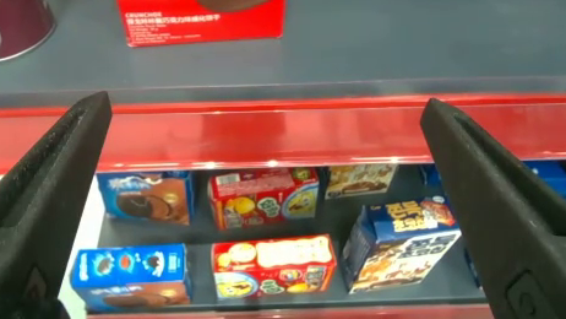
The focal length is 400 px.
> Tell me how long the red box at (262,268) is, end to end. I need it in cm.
I'd guess 14.6 cm.
